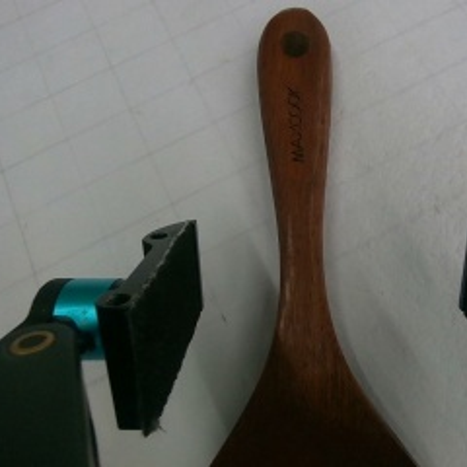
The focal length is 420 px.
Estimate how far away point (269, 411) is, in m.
0.106
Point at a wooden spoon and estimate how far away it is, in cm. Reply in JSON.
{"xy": [310, 423], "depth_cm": 10.4}
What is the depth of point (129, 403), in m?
0.065
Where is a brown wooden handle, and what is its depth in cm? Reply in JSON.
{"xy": [294, 47], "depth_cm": 13.0}
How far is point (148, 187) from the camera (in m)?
0.138
